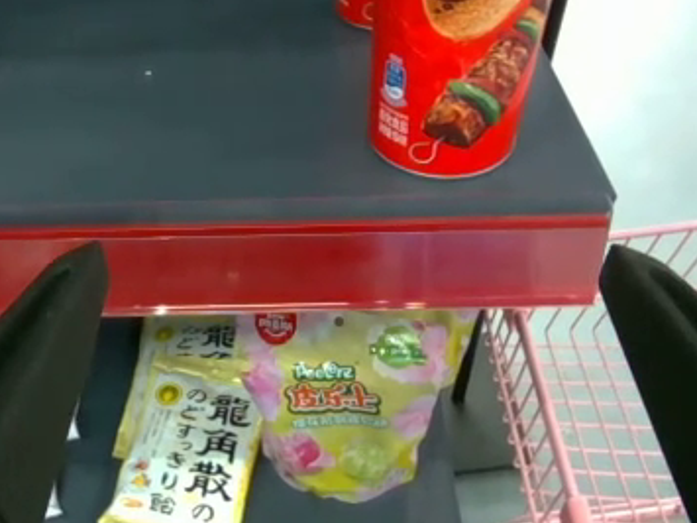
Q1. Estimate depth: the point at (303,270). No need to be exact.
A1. 28 cm.

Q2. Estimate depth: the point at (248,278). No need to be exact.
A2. 28 cm.

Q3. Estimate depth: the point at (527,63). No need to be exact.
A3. 26 cm.

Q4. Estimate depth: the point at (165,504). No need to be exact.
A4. 57 cm.

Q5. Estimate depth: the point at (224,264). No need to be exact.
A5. 27 cm.

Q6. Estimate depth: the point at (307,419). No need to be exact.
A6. 55 cm.

